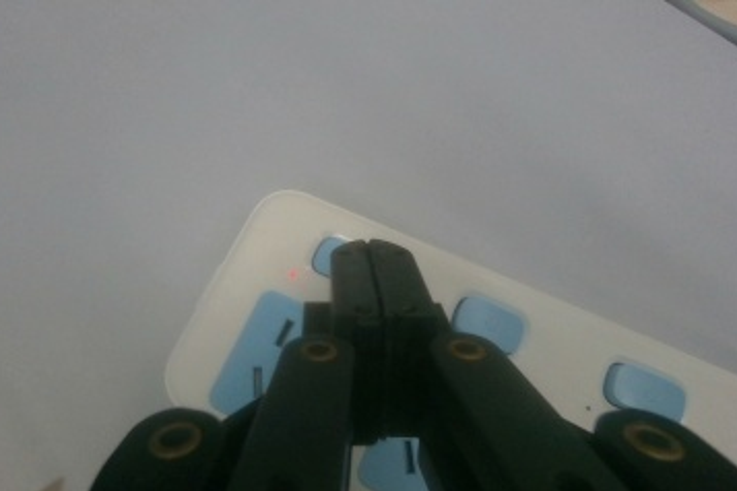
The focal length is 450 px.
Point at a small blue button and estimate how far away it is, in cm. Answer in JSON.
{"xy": [638, 388], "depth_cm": 11.5}
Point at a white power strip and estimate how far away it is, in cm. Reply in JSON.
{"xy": [597, 366], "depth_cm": 11.9}
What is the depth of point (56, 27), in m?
0.20
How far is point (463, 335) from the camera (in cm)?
7.7
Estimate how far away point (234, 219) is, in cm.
16.7
